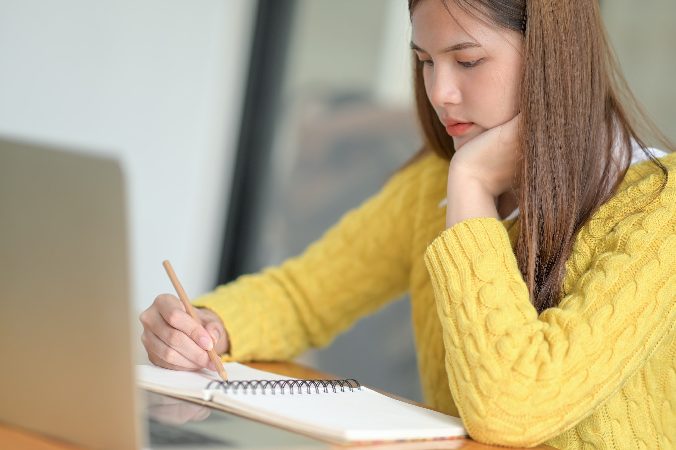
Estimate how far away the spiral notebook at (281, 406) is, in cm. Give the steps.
Edges: (136, 373), (464, 435)
Actual span ≈ 32.1 cm
Apparent span = √((464 − 136)² + (435 − 373)²) = 334 px
Focal length ≈ 1720 px
Depth = focal length × actual span ÷ apparent span = 1720 × 32.1 ÷ 334 = 165.3 cm
